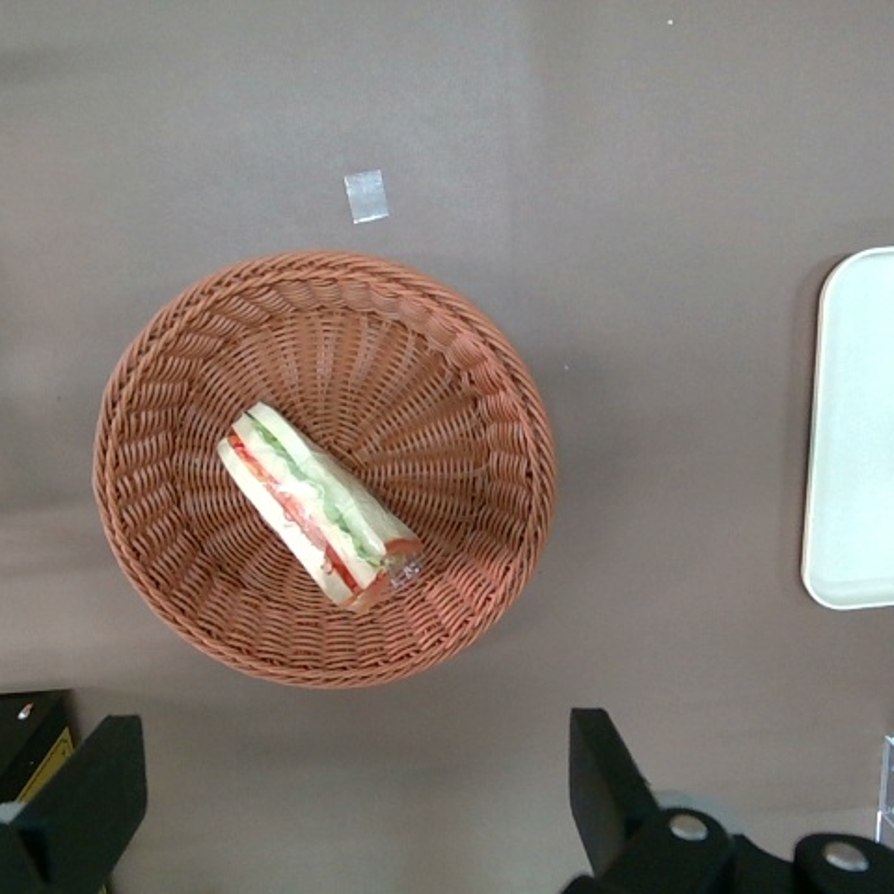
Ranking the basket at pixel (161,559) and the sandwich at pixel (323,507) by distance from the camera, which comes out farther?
basket
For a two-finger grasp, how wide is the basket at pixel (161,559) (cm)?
29.4
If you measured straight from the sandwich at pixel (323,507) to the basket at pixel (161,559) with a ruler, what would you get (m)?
0.142
